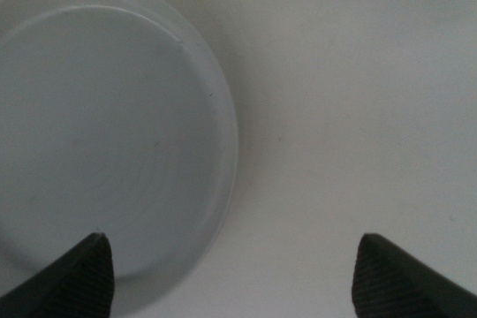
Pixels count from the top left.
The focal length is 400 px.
- How should I move — left/right, up/down — so the gripper aims at the grey bowl located at (x=79, y=140) in centimeters? Leave out the unit. Use signs: + is left and down.
= (+8.2, -0.2)
- Along the approach direction, how far must the gripper still advance to reach the grey bowl located at (x=79, y=140) in centimeters? Leave out the unit.
= 12.1
